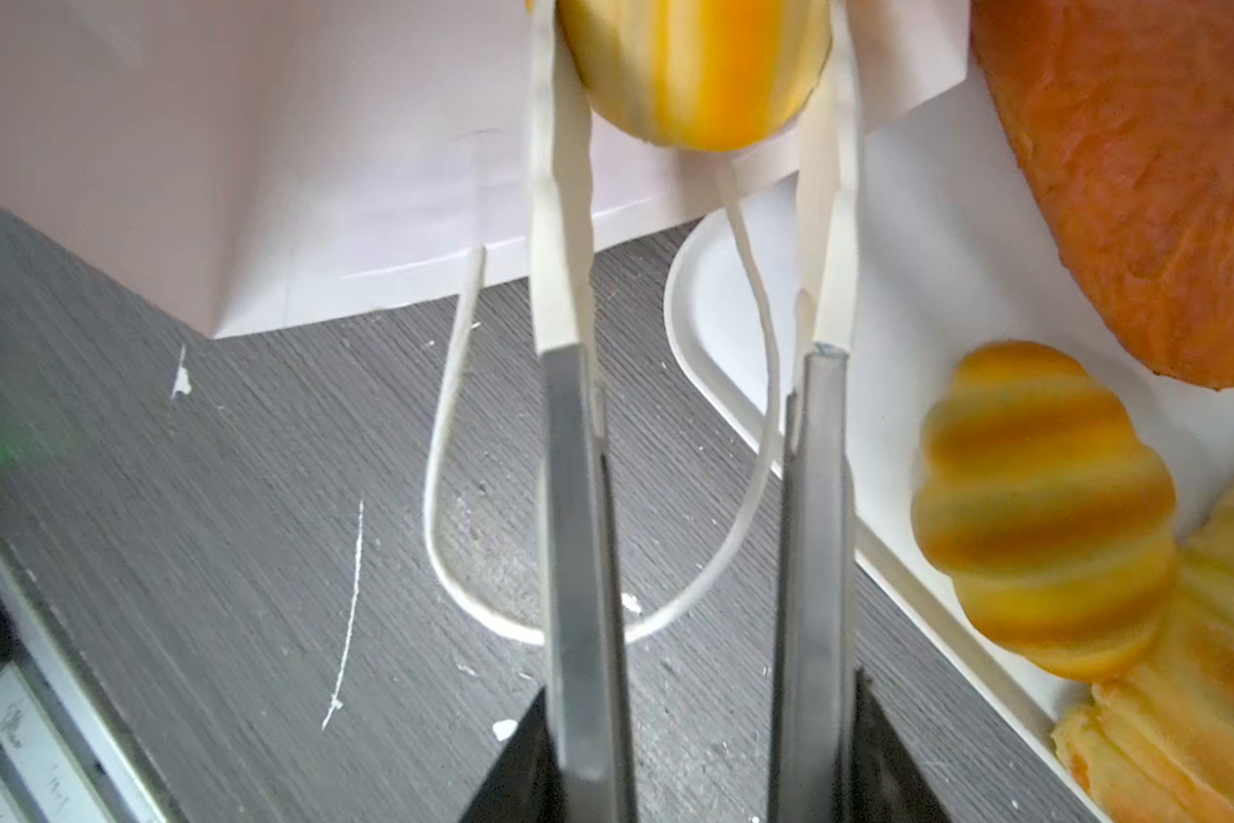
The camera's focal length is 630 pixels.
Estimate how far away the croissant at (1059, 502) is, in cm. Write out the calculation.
Actual size ≈ 6.1 cm
Opposite edges: (952, 579), (1142, 443)
Apparent size = √((1142 − 952)² + (579 − 443)²) = 234 px
Depth = focal length × actual size / apparent size = 630 × 6.1 / 234 = 16.4 cm
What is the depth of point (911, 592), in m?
0.206
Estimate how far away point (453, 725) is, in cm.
23.1
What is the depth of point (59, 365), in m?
0.275
